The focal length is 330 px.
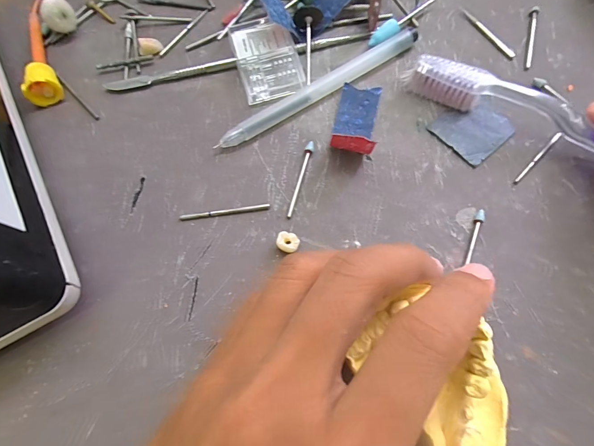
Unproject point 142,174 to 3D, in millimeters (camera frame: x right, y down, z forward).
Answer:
(-80, -25, 165)

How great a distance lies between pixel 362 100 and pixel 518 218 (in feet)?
0.315

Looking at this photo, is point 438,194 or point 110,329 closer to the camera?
point 110,329

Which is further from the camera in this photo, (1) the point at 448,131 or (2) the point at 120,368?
(1) the point at 448,131

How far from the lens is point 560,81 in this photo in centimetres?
19.2

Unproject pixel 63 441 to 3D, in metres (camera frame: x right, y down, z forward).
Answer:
(-0.095, 0.089, 0.126)

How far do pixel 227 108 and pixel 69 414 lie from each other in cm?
16.3

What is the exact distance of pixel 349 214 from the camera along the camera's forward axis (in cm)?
16.2

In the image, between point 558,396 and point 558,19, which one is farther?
point 558,19

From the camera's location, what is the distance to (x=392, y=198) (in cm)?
16.5

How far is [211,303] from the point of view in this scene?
14.5 cm

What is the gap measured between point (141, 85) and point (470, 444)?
0.223 metres

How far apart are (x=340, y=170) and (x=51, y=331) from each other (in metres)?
0.153

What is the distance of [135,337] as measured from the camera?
139mm

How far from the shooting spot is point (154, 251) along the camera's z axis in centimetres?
15.2

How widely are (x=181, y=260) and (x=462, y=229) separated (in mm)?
133

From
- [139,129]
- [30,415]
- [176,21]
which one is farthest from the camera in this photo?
[176,21]

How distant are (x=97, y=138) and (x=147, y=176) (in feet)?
0.124

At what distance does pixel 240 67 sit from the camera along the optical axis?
180 mm

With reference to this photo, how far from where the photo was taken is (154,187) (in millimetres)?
164

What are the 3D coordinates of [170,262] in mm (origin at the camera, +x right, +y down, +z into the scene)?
(-59, 19, 150)

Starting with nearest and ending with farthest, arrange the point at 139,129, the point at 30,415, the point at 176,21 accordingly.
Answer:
the point at 30,415 < the point at 139,129 < the point at 176,21

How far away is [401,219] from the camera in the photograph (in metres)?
0.162
